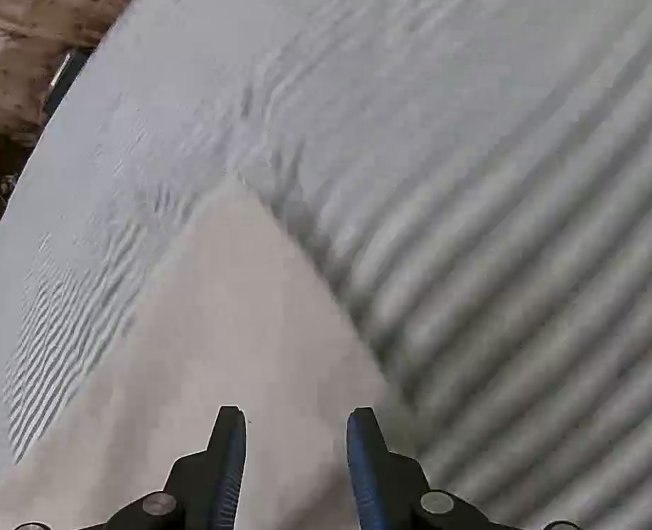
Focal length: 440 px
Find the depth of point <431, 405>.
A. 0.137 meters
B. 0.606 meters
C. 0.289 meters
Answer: A
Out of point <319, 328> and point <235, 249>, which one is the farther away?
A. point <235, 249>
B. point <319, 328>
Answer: A
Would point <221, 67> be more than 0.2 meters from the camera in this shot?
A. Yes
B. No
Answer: A
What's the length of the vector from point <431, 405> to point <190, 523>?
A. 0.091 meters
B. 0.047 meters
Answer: A
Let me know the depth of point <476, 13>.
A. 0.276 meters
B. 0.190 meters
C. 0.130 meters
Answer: B
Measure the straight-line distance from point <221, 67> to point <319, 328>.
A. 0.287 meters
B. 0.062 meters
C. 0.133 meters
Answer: A
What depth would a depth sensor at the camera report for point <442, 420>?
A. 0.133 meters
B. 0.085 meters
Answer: A
